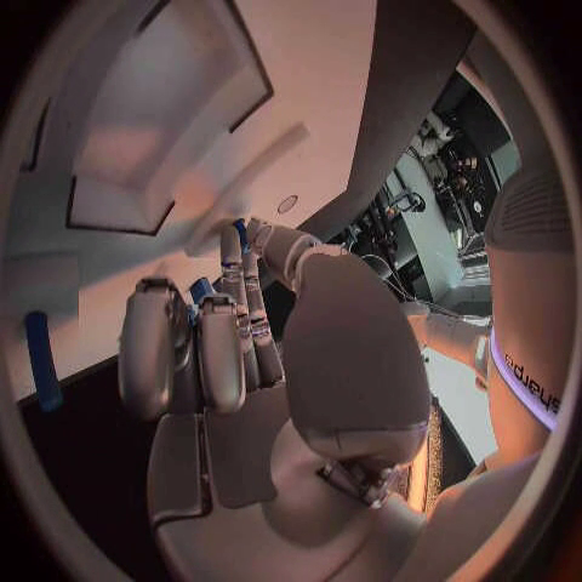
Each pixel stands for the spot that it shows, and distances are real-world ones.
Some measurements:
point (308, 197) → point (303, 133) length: 8.7 cm.
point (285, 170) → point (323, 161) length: 4.3 cm.
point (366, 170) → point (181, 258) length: 25.2 cm.
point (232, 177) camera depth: 8.4 cm.
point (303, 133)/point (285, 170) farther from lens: Point (285, 170).
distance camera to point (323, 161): 12.3 cm.
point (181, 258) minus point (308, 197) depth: -5.2 cm.
